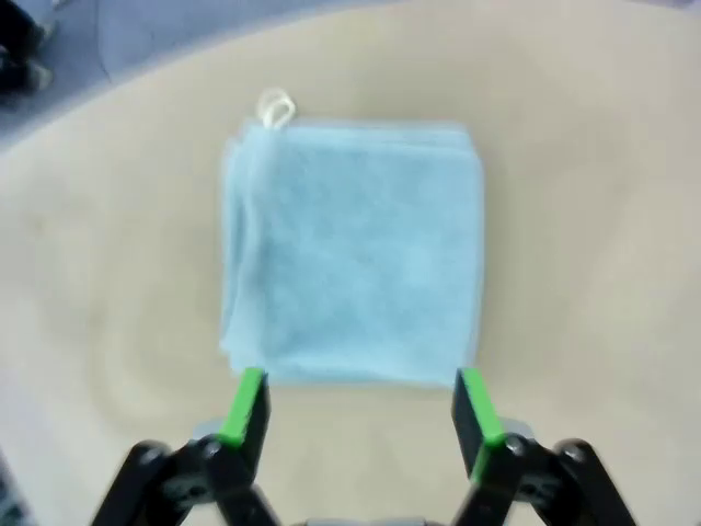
object width the folded light blue towel at 356,252: 18.7cm.
camera range to the folded light blue towel at 356,252: 26.9cm.
